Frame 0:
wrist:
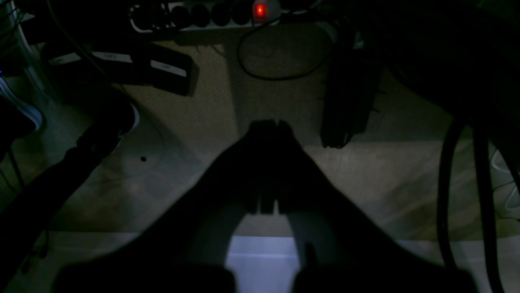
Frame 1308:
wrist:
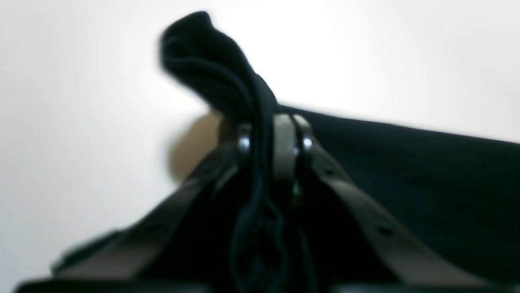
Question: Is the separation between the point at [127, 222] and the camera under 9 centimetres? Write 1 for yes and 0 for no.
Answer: 0

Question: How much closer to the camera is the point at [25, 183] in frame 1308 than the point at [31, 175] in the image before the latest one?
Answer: 84.9 centimetres

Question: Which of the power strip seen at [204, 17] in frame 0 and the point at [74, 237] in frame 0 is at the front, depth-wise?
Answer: the power strip seen at [204, 17] in frame 0

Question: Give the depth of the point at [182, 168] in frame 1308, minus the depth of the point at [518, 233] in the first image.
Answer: -93.3 centimetres

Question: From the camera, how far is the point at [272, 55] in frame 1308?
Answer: 24.2 centimetres

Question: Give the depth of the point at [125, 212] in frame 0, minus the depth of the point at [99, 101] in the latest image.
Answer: 98.8 centimetres

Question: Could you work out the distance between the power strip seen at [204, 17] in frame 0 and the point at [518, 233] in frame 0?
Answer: 178.6 centimetres

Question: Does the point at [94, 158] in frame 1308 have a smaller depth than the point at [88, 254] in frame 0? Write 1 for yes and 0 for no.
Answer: 1

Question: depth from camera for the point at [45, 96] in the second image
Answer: 22.2 centimetres

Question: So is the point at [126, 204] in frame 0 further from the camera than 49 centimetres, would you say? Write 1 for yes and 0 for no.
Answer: 1

